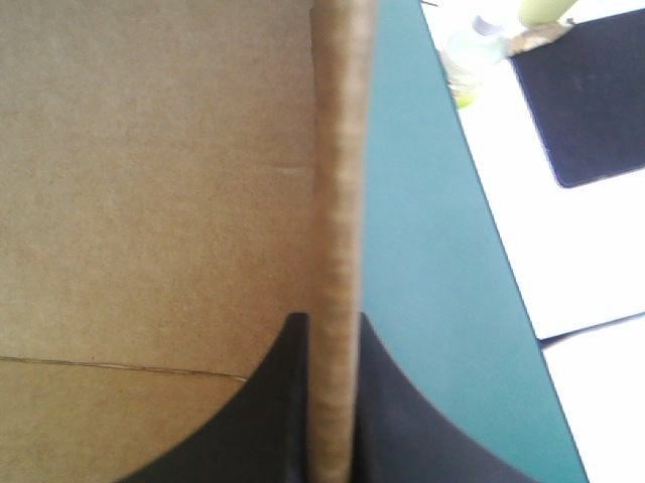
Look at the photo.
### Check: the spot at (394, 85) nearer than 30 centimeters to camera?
no

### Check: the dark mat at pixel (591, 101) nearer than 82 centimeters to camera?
yes

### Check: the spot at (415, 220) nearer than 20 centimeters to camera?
no

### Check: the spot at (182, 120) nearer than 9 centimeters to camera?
no

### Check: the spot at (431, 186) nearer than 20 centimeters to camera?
no

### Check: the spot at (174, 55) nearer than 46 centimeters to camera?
yes

